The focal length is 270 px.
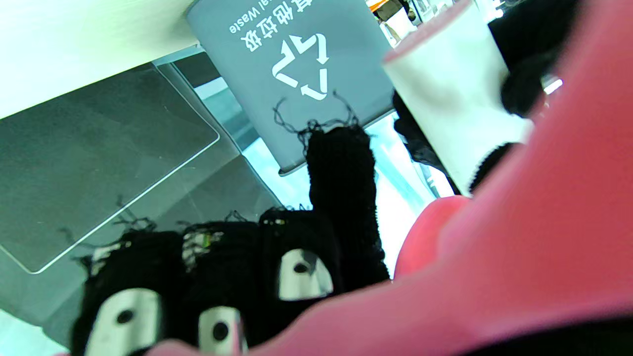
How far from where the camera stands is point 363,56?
32.6cm

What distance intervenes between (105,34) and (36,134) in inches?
7.41

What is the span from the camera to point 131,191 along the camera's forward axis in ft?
1.309

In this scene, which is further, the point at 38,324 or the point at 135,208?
the point at 135,208

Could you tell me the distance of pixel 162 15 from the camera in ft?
1.021

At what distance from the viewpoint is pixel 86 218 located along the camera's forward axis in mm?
356

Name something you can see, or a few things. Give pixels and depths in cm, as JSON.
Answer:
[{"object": "bin", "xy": [296, 74], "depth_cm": 34.6}]

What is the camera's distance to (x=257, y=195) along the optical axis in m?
0.532

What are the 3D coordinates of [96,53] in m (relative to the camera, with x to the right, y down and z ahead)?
(-0.232, -0.141, 0.293)

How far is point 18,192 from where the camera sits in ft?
1.064

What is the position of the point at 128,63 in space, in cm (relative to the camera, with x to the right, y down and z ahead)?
(-24.0, -15.9, 35.8)

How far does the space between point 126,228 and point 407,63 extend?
41.7 cm

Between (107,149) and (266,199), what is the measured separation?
0.887 feet

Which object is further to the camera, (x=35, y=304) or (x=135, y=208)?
(x=135, y=208)

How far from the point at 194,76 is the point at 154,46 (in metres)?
0.170

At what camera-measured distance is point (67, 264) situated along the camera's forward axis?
1.089ft

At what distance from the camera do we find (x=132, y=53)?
343mm
